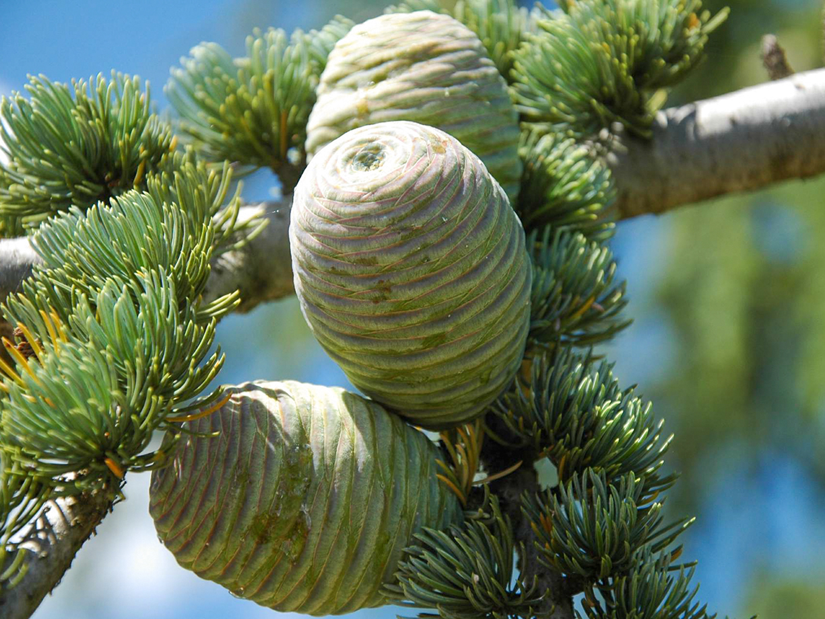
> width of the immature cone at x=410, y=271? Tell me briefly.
Probably around 0.050 m.
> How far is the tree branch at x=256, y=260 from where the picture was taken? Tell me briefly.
About 0.352 m.
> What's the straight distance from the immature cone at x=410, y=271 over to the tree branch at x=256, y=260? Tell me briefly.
Roughly 0.092 m.
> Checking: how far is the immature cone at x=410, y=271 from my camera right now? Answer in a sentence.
I'd estimate 0.270 m.
